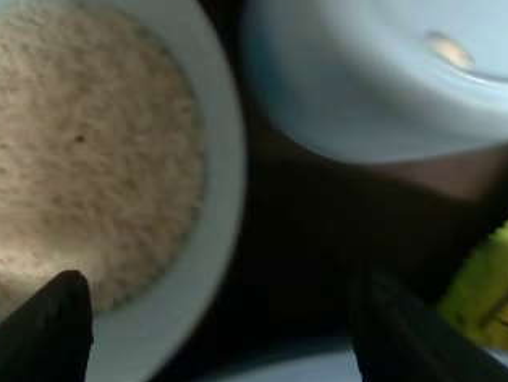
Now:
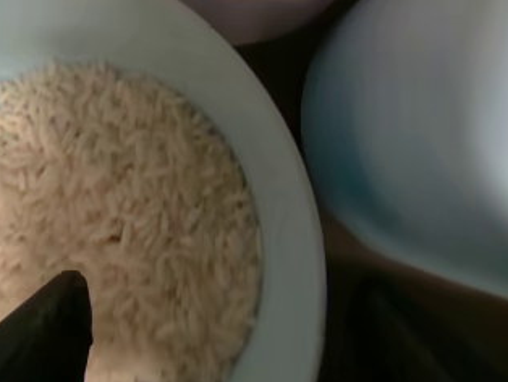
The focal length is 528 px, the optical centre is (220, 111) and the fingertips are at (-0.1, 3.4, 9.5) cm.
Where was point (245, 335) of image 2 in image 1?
[193, 215]
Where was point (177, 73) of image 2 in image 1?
[128, 0]
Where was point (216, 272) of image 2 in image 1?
[167, 164]
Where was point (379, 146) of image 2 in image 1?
[282, 35]
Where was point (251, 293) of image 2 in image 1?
[197, 181]
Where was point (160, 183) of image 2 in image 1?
[119, 93]
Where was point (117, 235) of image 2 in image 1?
[82, 136]
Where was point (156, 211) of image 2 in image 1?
[115, 115]
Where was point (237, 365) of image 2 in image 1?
[188, 240]
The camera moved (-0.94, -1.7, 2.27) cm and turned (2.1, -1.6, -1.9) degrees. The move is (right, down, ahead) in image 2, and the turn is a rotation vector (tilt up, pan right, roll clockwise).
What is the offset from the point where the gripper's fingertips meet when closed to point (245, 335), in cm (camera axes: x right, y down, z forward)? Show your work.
In image 1: (193, 215)
Lens distortion: small
With the camera's turn undone = (193, 215) rotated by (-2.1, 1.6, 1.9) degrees = (204, 234)
Parallax in y = 234 − 335 = -101 px
Pixels from centre = 234 − 111 = 123 px
Depth = (focal length × move down − pixels from centre × move ahead) ÷ parallax = (528 × (-1.7) − 123 × 2.27) ÷ (-101) = (-897.6 − 279.21) ÷ (-101) = -1176.81 ÷ (-101) = 11.7 cm
Right of the camera = (x − centre x) × depth ÷ focal length = (245 − 220) × 11.7 ÷ 528 = 0.6 cm
Down from the camera = (y − centre y) × depth ÷ focal length = (335 − 111) × 11.7 ÷ 528 = 5.0 cm
From the fingertips = (right, down, depth) − fingertips = (0.6, 5.0, 11.7) − (-0.1, 3.4, 9.5) = (0.7, 1.6, 2.2) cm
Between the fingers? no
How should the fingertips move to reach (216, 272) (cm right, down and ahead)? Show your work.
In image 1: (167, 164)
Lens distortion: small
With the camera's turn undone = (167, 164) rotated by (-2.1, 1.6, 1.9) degrees = (180, 182)
Parallax in y = 182 − 272 = -90 px
Pixels from centre = 182 − 111 = 71 px
Depth = (focal length × move down − pixels from centre × move ahead) ÷ parallax = (528 × (-1.7) − 71 × 2.27) ÷ (-90) = (-897.6 − 161.17) ÷ (-90) = -1058.77 ÷ (-90) = 11.8 cm
Right of the camera = (x − centre x) × depth ÷ focal length = (216 − 220) × 11.8 ÷ 528 = -0.1 cm
Down from the camera = (y − centre y) × depth ÷ focal length = (272 − 111) × 11.8 ÷ 528 = 3.6 cm
From the fingertips = (right, down, depth) − fingertips = (-0.1, 3.6, 11.8) − (-0.1, 3.4, 9.5) = (0.0, 0.2, 2.3) cm
Between the fingers? no
